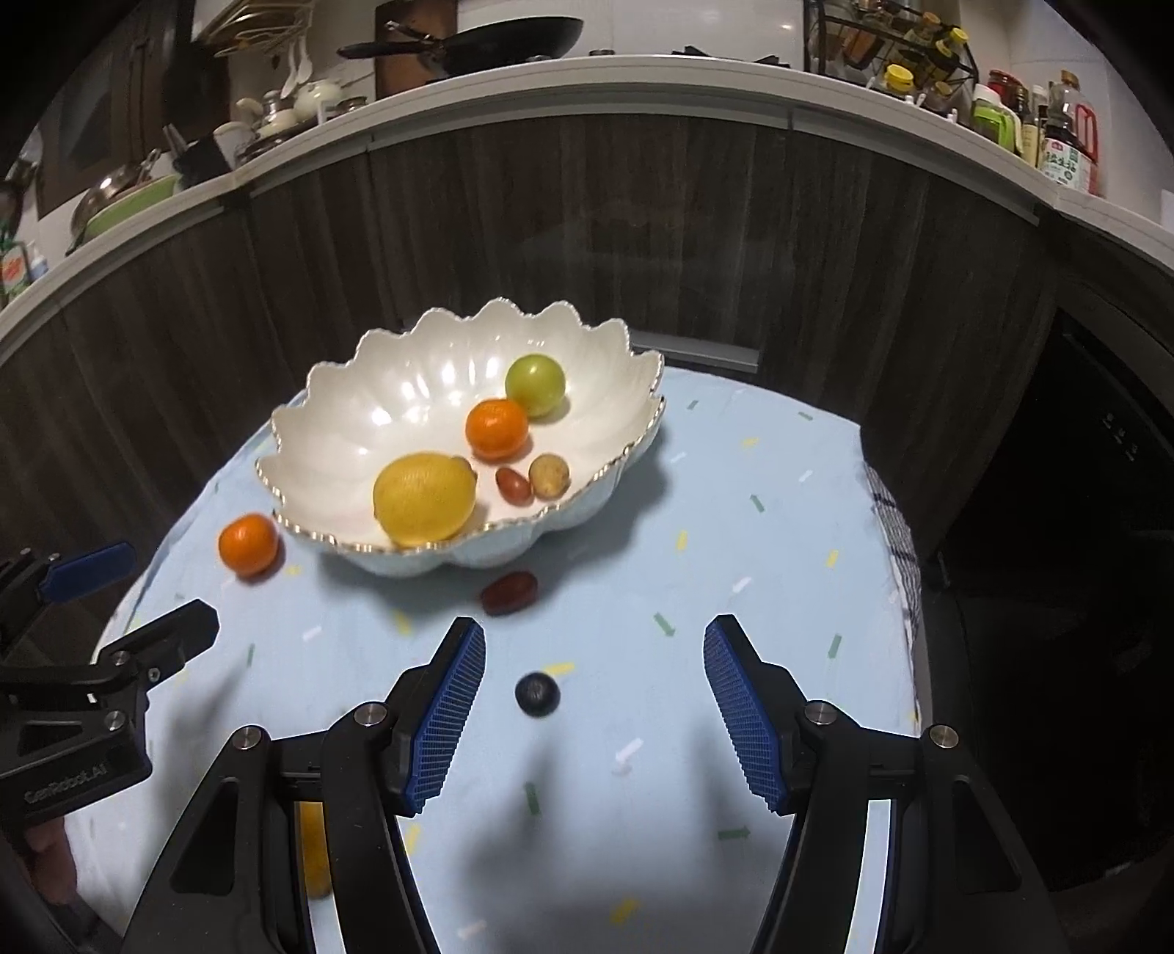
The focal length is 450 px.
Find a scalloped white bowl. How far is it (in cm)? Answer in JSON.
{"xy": [405, 392], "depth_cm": 36.8}
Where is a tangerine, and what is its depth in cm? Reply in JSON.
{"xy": [495, 425], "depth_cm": 29.9}
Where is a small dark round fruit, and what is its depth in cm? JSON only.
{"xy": [536, 693], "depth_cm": 19.7}
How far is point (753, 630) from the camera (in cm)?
22.4
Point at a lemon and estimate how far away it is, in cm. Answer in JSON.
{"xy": [425, 494], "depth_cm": 23.3}
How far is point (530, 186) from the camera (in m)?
0.479
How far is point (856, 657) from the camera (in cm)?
20.1
